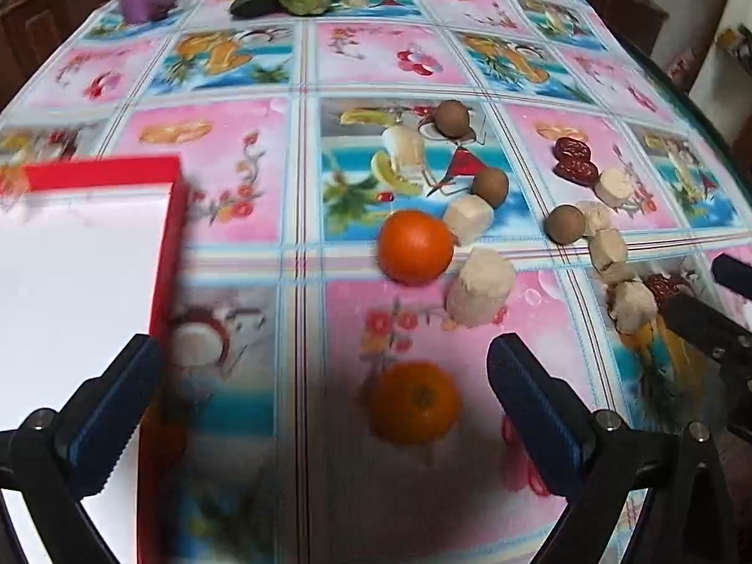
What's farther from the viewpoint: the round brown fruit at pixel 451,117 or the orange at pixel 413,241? The round brown fruit.
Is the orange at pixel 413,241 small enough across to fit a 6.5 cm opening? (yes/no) Yes.
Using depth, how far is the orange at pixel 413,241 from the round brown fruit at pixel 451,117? About 4.3 in.
